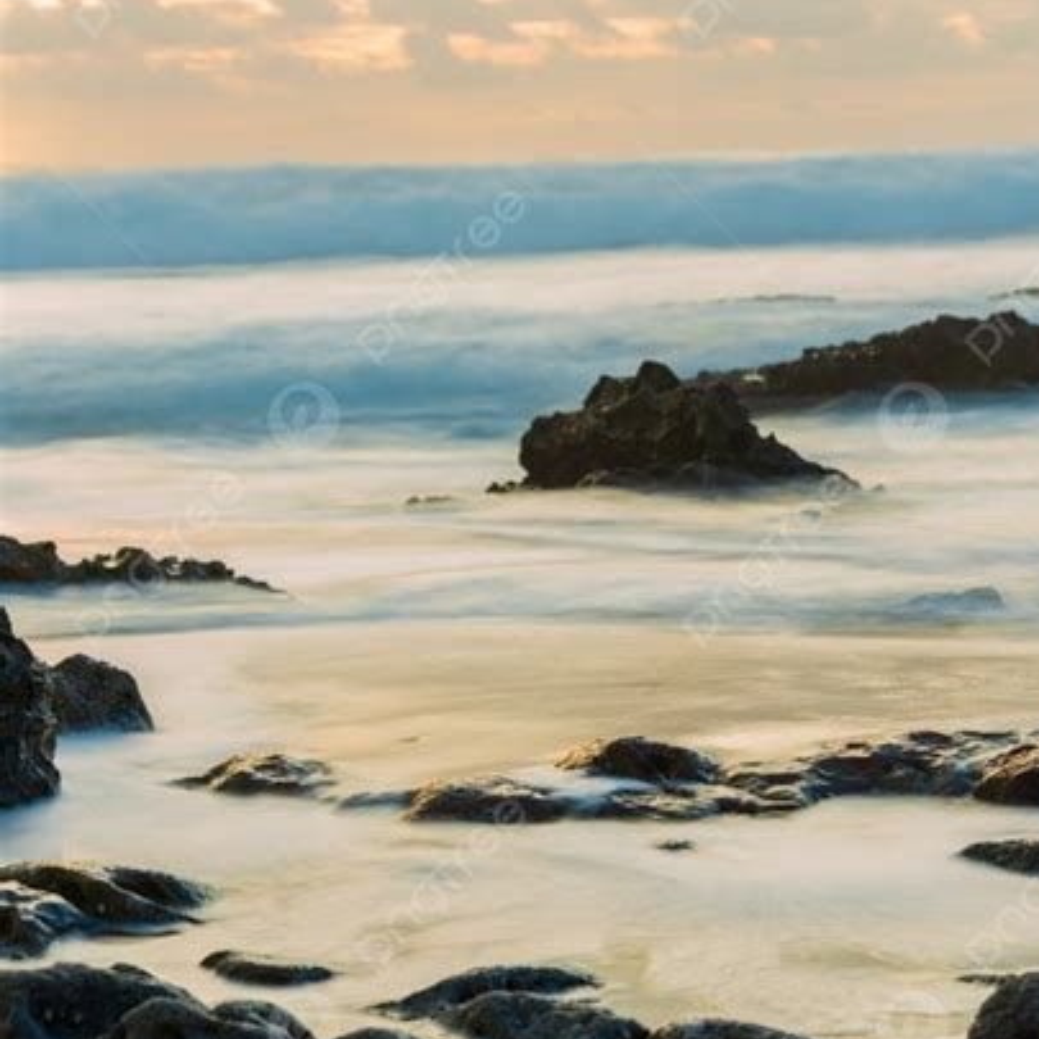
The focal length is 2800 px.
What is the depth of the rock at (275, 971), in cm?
738.3
